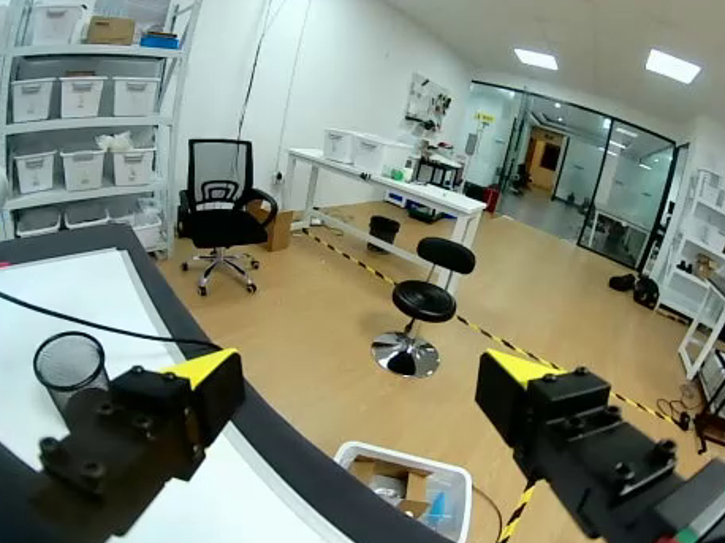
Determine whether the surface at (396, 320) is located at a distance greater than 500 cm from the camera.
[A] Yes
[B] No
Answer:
[B] No
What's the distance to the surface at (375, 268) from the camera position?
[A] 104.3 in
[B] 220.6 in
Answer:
[A] 104.3 in
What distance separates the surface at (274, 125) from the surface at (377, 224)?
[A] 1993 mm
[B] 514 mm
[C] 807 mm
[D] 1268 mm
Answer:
[D] 1268 mm
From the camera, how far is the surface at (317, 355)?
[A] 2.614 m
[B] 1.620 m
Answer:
[B] 1.620 m
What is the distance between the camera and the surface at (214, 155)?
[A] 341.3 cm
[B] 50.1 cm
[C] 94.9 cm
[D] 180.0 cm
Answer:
[D] 180.0 cm
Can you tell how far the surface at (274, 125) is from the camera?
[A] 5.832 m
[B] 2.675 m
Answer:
[B] 2.675 m
